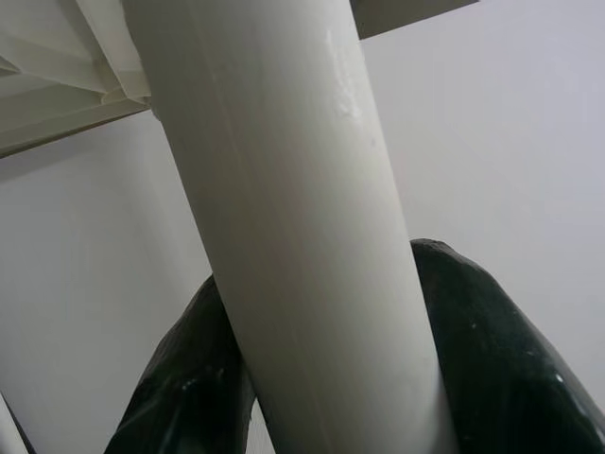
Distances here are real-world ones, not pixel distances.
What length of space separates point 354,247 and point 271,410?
0.108 ft

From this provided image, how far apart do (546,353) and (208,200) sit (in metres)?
0.056

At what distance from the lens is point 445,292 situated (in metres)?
0.064

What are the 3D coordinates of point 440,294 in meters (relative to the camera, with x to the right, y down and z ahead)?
(0.024, 0.013, 0.065)

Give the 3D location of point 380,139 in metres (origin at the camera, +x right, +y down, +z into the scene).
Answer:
(0.013, -0.013, 0.062)

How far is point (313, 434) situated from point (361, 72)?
0.190 ft

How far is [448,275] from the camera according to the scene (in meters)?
0.066

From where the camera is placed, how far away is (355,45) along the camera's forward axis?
6.0 cm

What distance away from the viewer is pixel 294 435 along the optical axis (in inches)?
2.45

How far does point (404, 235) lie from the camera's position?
63 millimetres

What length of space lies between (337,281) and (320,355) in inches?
0.45

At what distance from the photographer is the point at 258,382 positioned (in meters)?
0.065

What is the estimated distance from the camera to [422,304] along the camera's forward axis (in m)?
0.063

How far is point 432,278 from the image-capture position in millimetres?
67

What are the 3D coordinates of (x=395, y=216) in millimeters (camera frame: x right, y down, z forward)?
(15, -1, 61)

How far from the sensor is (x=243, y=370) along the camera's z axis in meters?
0.065

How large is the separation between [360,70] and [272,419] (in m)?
0.060

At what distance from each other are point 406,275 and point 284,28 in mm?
41
